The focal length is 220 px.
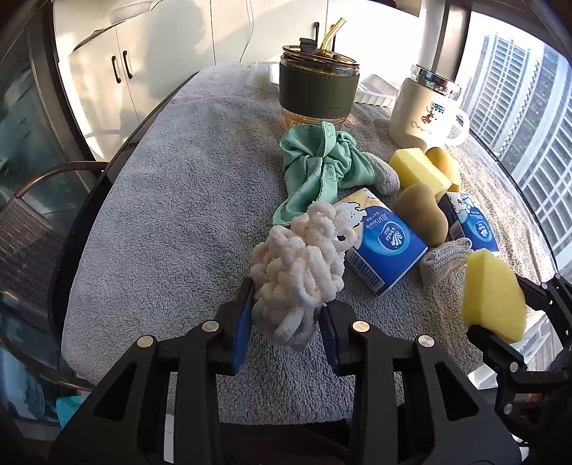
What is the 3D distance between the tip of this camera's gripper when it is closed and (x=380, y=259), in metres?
0.066

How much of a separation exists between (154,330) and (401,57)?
1.018m

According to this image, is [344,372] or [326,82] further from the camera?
[326,82]

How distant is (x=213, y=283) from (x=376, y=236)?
0.120m

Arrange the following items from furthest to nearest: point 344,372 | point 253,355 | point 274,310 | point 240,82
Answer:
point 240,82, point 253,355, point 274,310, point 344,372

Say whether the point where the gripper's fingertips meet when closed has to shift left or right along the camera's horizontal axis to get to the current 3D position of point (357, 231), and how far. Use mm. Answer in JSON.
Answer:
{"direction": "right", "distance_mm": 51}

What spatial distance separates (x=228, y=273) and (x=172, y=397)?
0.103m

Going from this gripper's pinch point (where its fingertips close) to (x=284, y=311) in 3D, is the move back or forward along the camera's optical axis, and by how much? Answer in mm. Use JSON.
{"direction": "back", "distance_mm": 38}

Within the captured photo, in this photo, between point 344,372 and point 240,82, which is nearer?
point 344,372

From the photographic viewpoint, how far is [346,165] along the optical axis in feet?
0.613

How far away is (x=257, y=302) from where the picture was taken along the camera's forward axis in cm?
10.3

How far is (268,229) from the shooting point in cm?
17.6

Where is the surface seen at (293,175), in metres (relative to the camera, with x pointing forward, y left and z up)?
(0.197, -0.008, 0.049)

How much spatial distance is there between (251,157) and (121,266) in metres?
0.172

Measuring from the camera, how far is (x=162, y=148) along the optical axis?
0.248 m

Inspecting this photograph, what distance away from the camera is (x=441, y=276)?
5.45 inches

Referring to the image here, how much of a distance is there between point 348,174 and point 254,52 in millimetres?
699

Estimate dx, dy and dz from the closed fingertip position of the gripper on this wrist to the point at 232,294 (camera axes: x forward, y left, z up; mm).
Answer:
(14, 35, -10)

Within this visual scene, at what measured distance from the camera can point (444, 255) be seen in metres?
0.139

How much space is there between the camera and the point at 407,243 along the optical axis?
141mm

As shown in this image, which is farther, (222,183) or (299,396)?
(222,183)

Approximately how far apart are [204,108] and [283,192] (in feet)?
0.805

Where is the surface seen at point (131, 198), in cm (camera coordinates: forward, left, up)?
(19.6, 16.5, 3.3)

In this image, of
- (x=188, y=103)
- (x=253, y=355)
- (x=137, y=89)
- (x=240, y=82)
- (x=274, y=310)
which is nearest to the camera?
(x=274, y=310)

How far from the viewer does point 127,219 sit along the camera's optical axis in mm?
181

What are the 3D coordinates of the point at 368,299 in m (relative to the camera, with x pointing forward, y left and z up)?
(0.144, -0.060, -0.050)

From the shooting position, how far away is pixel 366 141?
0.265m
